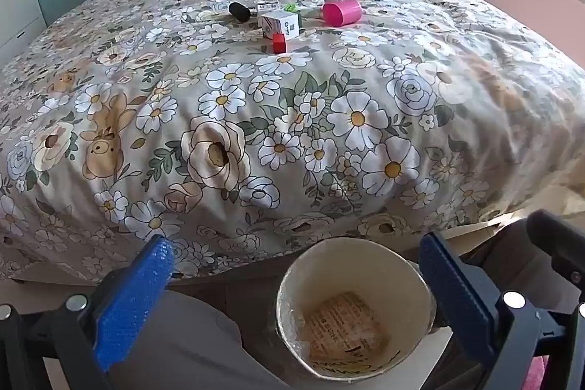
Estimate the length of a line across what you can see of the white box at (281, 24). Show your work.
Actual size ≈ 7.2 cm
Edges: (259, 24), (299, 24)
Apparent size = 299 - 259 = 40 px
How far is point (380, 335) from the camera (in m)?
0.606
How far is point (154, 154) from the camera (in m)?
0.353
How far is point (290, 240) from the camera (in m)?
0.492
